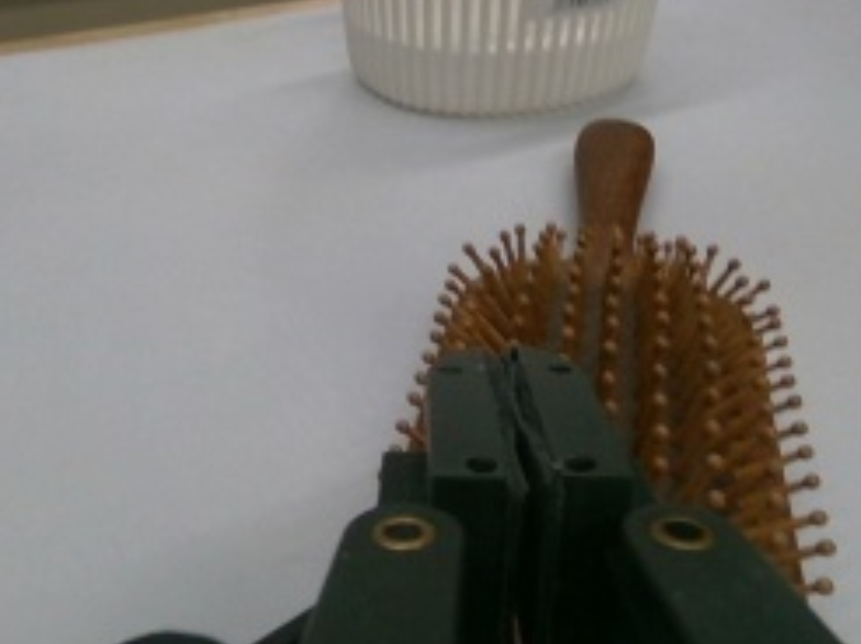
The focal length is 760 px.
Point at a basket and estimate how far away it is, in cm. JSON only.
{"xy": [502, 36], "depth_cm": 31.6}
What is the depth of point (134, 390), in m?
0.21
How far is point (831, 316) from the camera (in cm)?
23.5
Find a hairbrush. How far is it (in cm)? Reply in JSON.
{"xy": [677, 351], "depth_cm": 14.2}
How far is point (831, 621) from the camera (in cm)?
15.6
